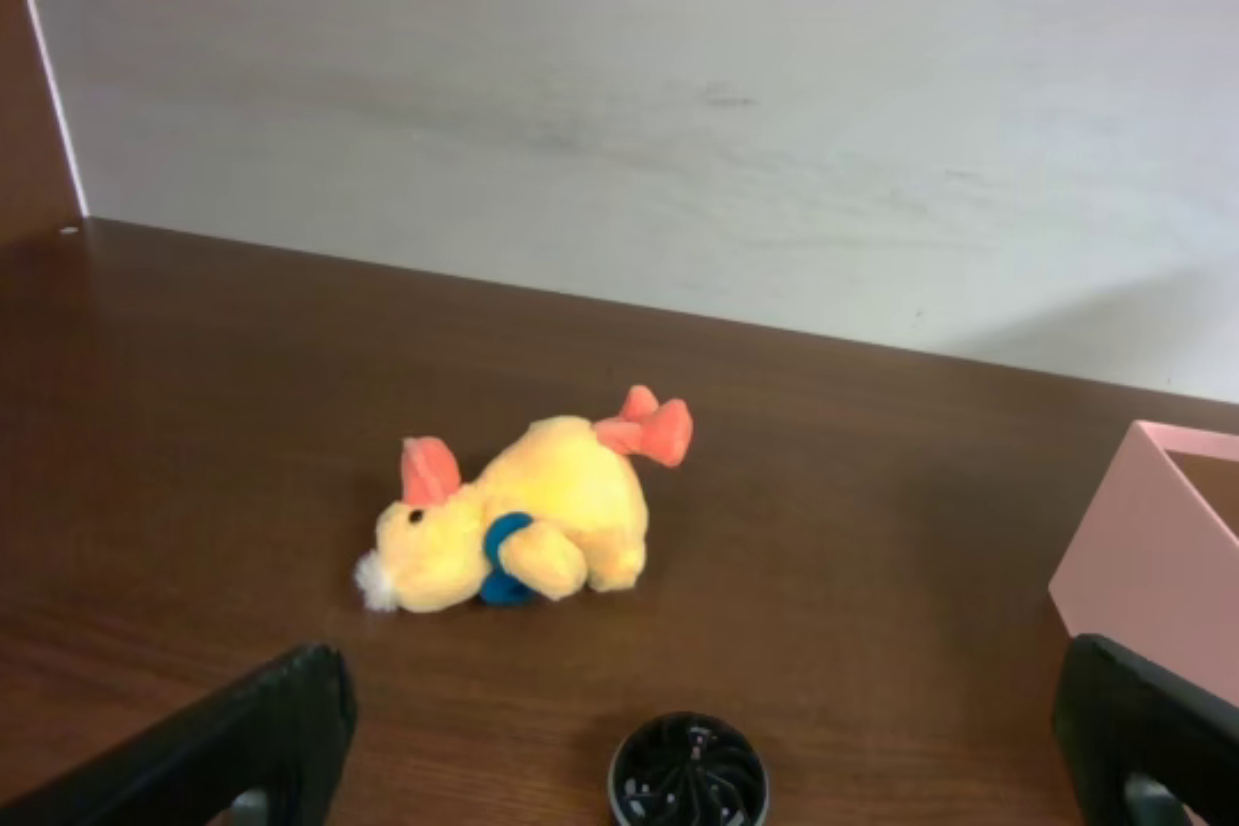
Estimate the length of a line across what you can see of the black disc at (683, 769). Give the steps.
Real size ~ 5.0 cm
Edge pixels: (611, 769), (762, 769)
Apparent size = 762 - 611 = 151 px
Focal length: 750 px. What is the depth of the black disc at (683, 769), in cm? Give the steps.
Distance = focal length * real size / apparent size = 750 * 5.0 / 151 = 24.8 cm
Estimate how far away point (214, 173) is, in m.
0.593
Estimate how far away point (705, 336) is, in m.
0.585
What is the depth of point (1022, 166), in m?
0.542
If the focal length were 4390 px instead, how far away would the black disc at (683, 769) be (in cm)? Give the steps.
Distance = focal length * real size / apparent size = 4390 * 5.0 / 151 = 145.4 cm
